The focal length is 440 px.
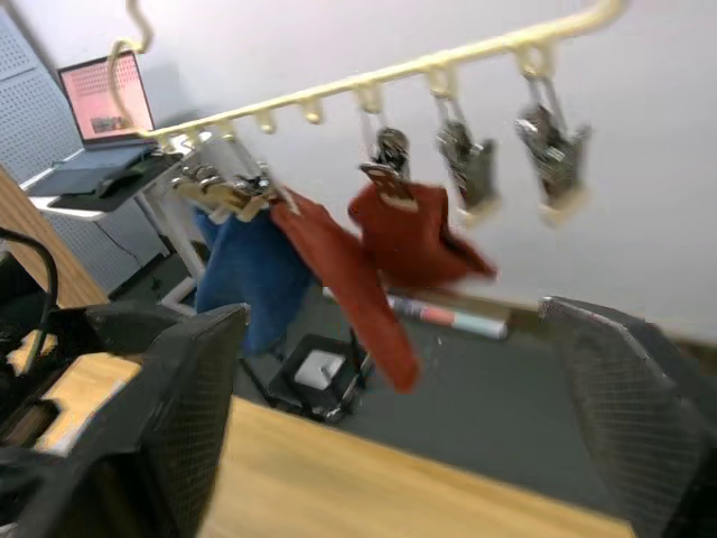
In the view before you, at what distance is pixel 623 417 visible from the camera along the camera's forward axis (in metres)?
0.07

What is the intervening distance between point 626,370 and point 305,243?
0.832 feet

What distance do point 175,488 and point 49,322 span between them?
0.595ft

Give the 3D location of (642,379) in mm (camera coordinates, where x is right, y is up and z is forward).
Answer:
(45, -18, 69)

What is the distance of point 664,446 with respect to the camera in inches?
2.55

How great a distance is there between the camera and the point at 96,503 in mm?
57

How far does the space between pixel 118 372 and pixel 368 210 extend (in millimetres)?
377

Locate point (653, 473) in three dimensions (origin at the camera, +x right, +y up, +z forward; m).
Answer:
(0.045, -0.032, 0.067)

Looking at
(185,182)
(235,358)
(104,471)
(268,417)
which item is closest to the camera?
(104,471)

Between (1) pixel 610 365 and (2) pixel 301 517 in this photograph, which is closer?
(1) pixel 610 365

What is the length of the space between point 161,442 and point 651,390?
0.07m

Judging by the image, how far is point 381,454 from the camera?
0.38 metres

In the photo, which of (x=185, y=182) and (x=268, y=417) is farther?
(x=268, y=417)

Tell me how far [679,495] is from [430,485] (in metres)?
0.32

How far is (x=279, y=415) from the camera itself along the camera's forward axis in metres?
0.42

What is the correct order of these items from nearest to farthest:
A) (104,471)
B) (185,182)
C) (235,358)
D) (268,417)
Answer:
(104,471)
(235,358)
(185,182)
(268,417)

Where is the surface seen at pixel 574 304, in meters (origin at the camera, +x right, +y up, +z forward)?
(0.047, -0.008, 0.095)

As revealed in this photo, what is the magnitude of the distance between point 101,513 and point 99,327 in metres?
0.17

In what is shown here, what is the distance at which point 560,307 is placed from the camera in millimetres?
99

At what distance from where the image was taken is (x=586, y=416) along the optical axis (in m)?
0.09

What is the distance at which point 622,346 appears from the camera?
0.245 ft

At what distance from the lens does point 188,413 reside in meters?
0.07

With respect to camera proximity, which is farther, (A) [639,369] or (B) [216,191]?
(B) [216,191]
